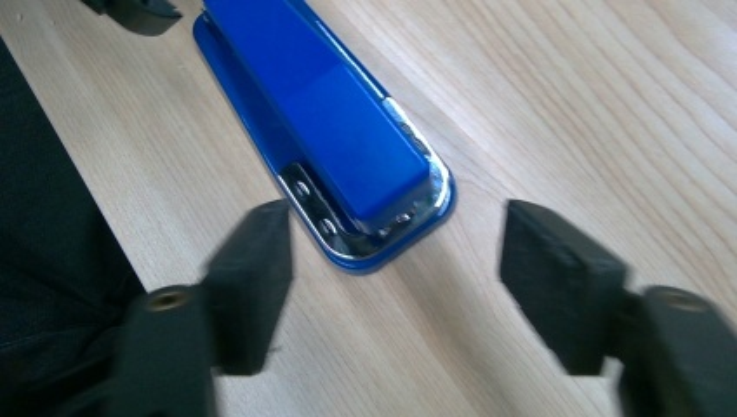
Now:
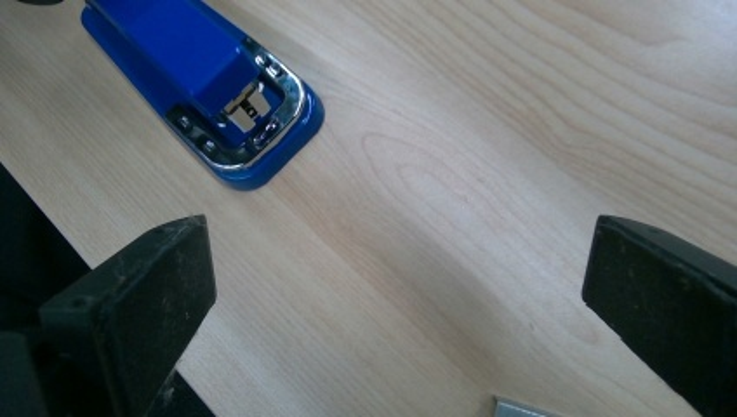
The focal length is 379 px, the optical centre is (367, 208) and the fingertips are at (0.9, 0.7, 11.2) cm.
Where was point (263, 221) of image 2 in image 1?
[367, 315]
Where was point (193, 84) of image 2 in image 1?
[361, 202]
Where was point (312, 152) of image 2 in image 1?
[435, 243]
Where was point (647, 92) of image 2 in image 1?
out of view
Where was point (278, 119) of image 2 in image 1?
[415, 211]
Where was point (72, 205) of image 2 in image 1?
[152, 245]
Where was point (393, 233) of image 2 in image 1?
[517, 364]
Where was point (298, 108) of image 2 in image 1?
[438, 202]
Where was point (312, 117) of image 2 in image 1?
[447, 209]
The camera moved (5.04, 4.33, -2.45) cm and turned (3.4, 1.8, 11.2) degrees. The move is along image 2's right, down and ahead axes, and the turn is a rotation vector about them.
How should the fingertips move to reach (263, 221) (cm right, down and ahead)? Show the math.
Match in image 1: (367, 315)
Lens distortion: small
Without the rotation = (367, 315) rotated by (-3.4, -1.8, -11.2) degrees = (378, 339)
Parallax in y = 339 - 221 = 118 px
Pixels from centre = 339 - 208 = 131 px
Depth = (focal length · move down - pixels from centre · move ahead) / parallax = (379 · 4.33 - 131 · (-2.45)) / 118 = (1641.07 - (-320.95)) / 118 = 1962.02 / 118 = 16.6 cm
Right of the camera = (x - centre x) · depth / focal length = (263 - 367) · 16.6 / 379 = -4.6 cm
Down from the camera = (y - centre y) · depth / focal length = (221 - 208) · 16.6 / 379 = 0.6 cm
From the fingertips = (right, down, depth) - fingertips = (-4.6, 0.6, 16.6) - (0.9, 0.7, 11.2) = (-5.5, -0.1, 5.4) cm
Between the fingers? no
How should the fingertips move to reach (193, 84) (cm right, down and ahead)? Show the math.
Match in image 1: (361, 202)
Lens distortion: small
Without the rotation = (361, 202) rotated by (-3.4, -1.8, -11.2) degrees = (350, 227)
Parallax in x = 350 - 193 = 157 px
Pixels from centre = 350 - 367 = -17 px
Depth = (focal length · move right - pixels from centre · move ahead) / parallax = (379 · 5.04 - (-17) · (-2.45)) / 157 = (1910.16 - 41.65) / 157 = 1868.51 / 157 = 11.9 cm
Right of the camera = (x - centre x) · depth / focal length = (193 - 367) · 11.9 / 379 = -5.5 cm
Down from the camera = (y - centre y) · depth / focal length = (84 - 208) · 11.9 / 379 = -3.9 cm
From the fingertips = (right, down, depth) - fingertips = (-5.5, -3.9, 11.9) - (0.9, 0.7, 11.2) = (-6.4, -4.6, 0.7) cm
Between the fingers? no
